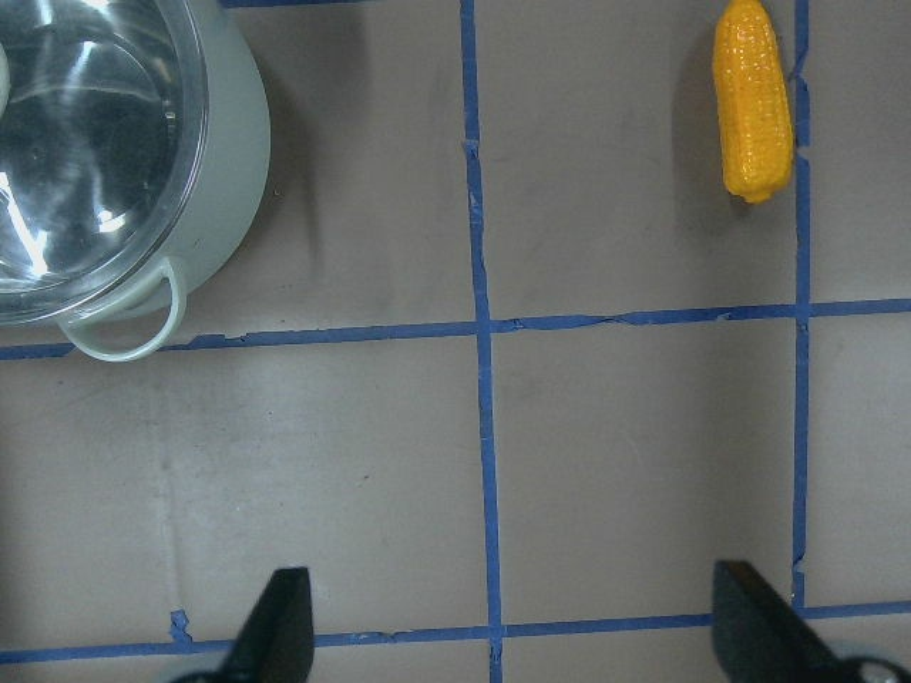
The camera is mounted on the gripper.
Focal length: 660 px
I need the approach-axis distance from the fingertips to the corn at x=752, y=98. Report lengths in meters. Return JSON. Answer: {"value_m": 0.288}
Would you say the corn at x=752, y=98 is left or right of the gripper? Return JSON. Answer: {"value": "right"}
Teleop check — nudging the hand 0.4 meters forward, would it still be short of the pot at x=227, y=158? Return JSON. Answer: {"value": false}
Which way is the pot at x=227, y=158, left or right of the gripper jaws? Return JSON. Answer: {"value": "left"}
